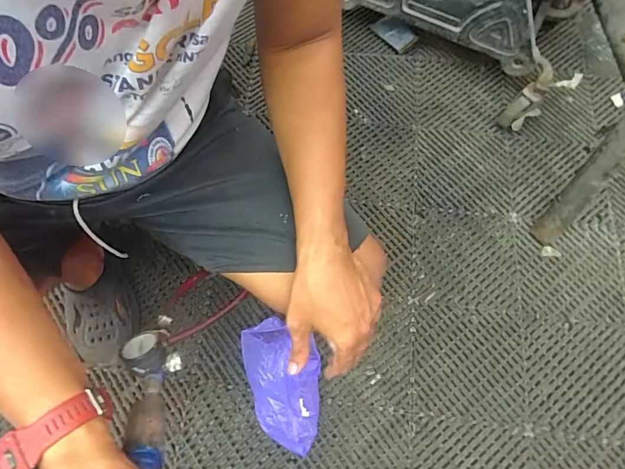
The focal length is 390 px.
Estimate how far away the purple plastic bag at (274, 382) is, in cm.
66.3
